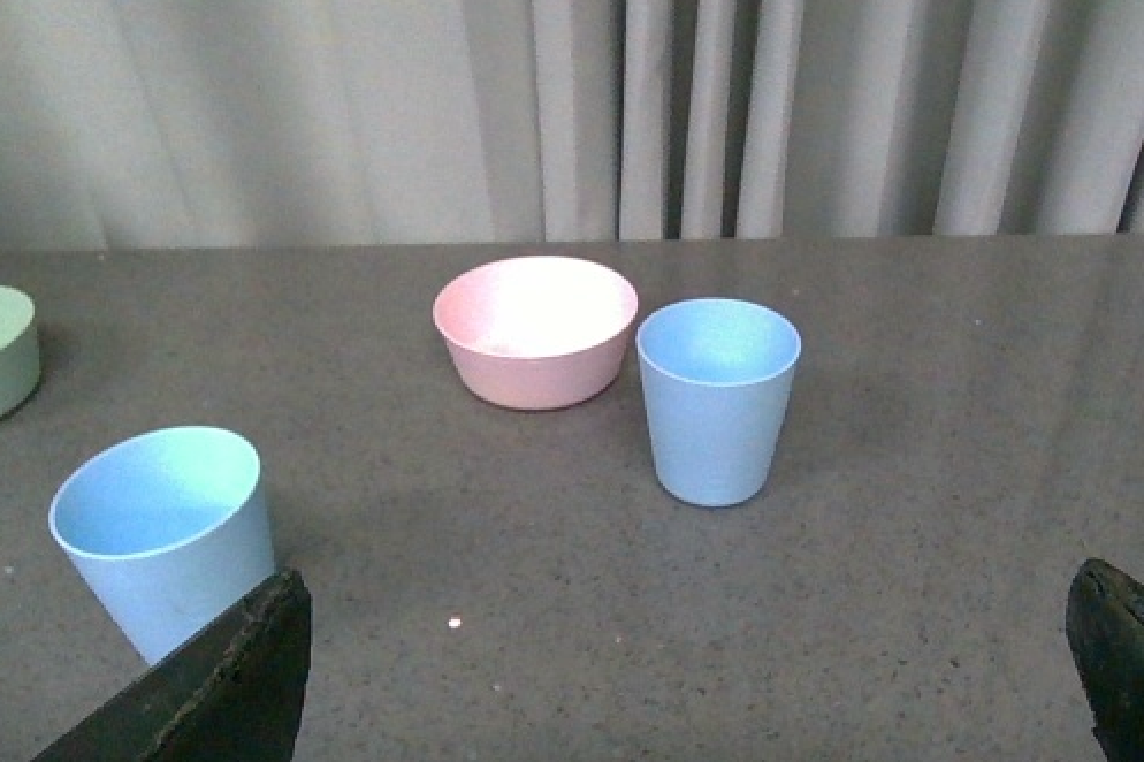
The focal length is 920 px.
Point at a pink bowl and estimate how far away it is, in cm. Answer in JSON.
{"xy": [535, 328], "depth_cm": 59.5}
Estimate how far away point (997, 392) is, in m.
0.54
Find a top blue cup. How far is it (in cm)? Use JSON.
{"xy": [719, 360], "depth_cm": 46.8}
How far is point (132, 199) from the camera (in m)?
0.72
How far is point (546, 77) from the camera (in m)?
0.65
